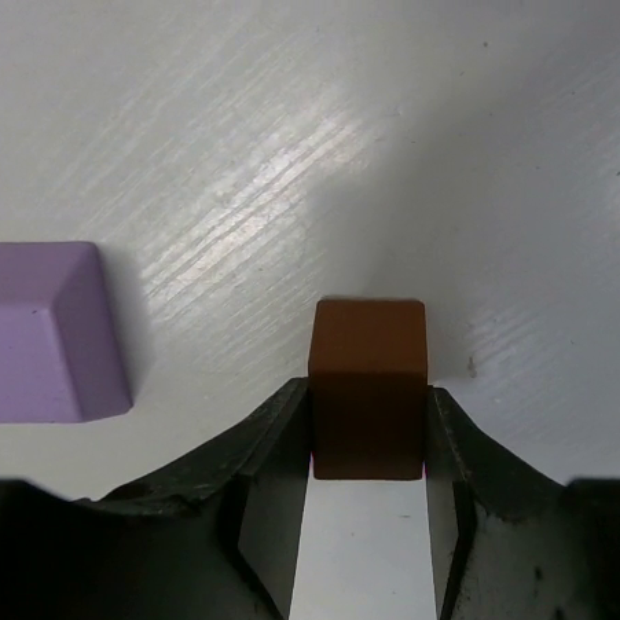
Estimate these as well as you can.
Operator: The purple cube at pixel 40,330 is not as close as the brown cube at pixel 370,349 to which side edge of the photo, right or left?
Robot: Right.
Operator: With the origin at the purple cube at pixel 40,330 and x increasing to the right in the image, is the brown cube at pixel 370,349's x coordinate negative or positive?
Robot: Positive.
